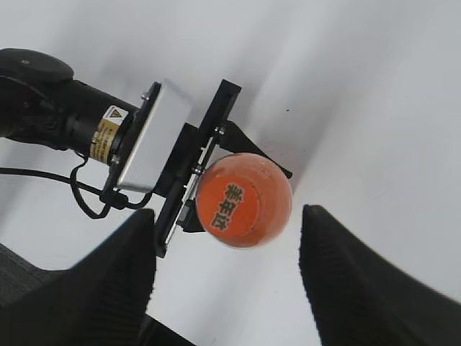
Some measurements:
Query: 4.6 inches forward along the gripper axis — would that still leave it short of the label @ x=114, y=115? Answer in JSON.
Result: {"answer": true}
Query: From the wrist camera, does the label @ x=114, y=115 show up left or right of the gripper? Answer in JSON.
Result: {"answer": "left"}
